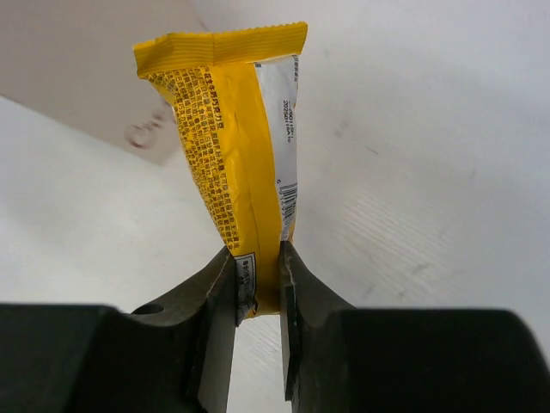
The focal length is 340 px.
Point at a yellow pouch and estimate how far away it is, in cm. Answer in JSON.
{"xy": [228, 83], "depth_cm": 11.5}
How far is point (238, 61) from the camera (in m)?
0.117
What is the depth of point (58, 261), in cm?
33.2
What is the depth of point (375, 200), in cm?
26.2
